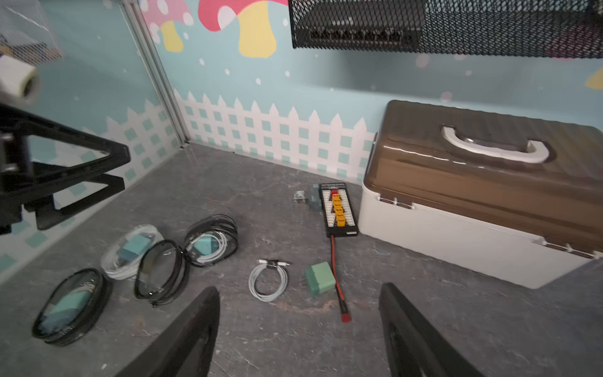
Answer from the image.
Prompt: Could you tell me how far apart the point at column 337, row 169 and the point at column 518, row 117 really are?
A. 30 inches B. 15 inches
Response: B.

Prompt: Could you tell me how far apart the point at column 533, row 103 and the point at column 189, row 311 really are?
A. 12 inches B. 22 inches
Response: B.

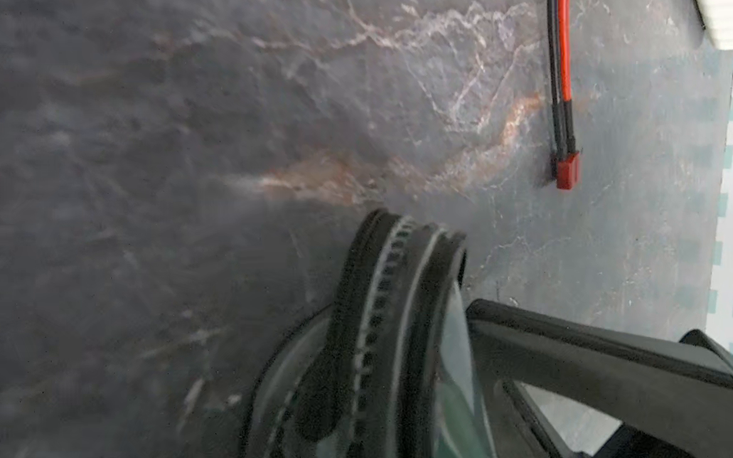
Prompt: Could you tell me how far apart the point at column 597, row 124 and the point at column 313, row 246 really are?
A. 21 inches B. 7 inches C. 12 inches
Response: B.

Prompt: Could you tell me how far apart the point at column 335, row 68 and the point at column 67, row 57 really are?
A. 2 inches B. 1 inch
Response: A.

